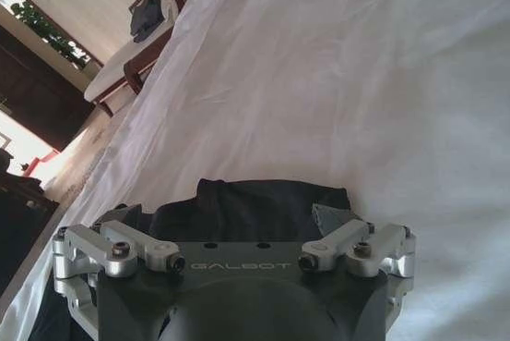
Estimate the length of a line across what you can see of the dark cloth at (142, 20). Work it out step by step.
True span ~ 38.3 cm
Edges: (131, 32), (160, 3)
Span in the image = sqrt((160 - 131)**2 + (32 - 3)**2) = 41 px
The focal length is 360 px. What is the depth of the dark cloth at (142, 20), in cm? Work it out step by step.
Depth = focal length * true span / span in the image = 360 * 38.3 / 41 = 336.3 cm
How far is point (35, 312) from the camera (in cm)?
50.6
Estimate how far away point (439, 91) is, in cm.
26.1
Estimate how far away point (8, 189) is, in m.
3.151
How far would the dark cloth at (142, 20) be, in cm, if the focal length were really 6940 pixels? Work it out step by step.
Depth = focal length * true span / span in the image = 6940 * 38.3 / 41 = 6483.0 cm
